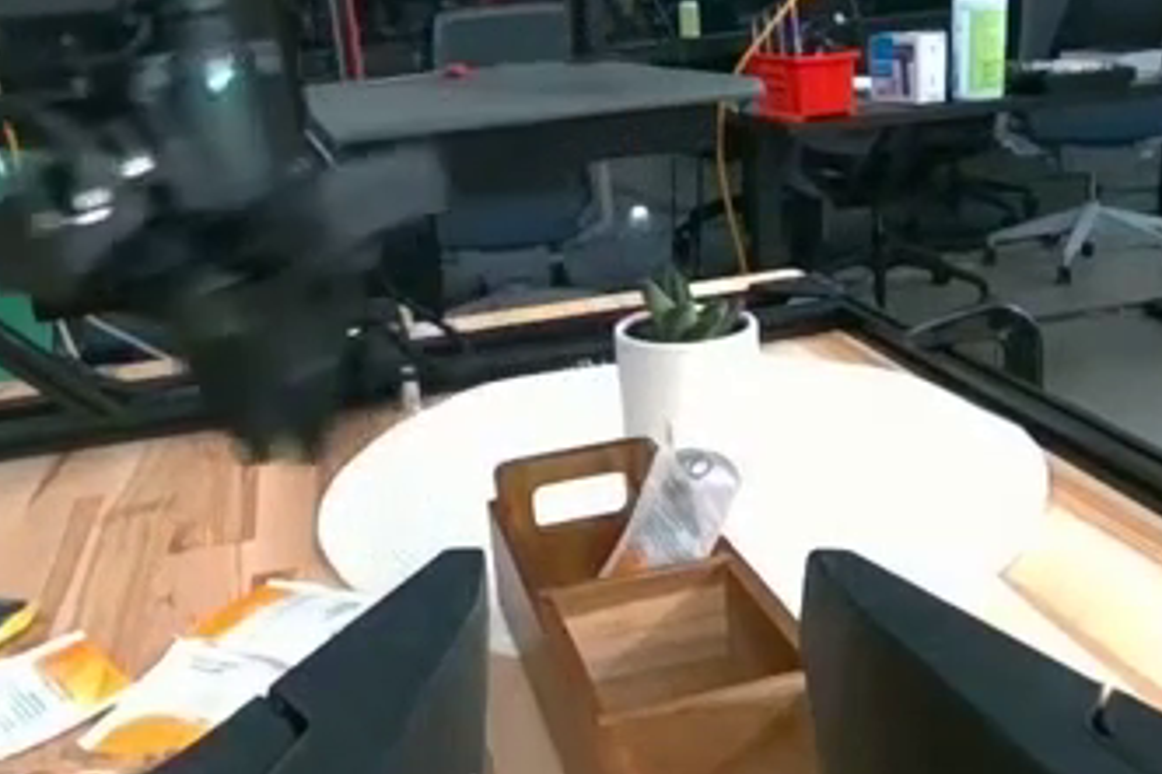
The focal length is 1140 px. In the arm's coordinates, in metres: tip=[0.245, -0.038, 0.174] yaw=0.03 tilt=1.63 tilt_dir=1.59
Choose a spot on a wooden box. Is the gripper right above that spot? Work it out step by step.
Wooden box: pixel (663, 646)
Going straight down, the gripper lands: below the image
Gap right in the image ≈ 0.012 m
Gap up in the image ≈ 0.265 m
Image right, in the arm's axes = (cos(yaw), sin(yaw)) = (cos(0.03), sin(0.03)) = (1.000, 0.030)
Image up, in the arm's axes = (-sin(yaw), cos(yaw)) = (-0.030, 1.000)
Move = gap right × image right + gap up × image up = 0.012 × (1.000, 0.030) + 0.265 × (-0.030, 1.000) = (0.004, 0.265) m
Target = tip + move = (0.245, -0.038) + (0.004, 0.265) = (0.249, 0.227) m
Length of the move = √(0.004² + 0.265²) = 0.265 m
Lined up (within 0.02 m)? 0.265 ≥ 0.02, so no
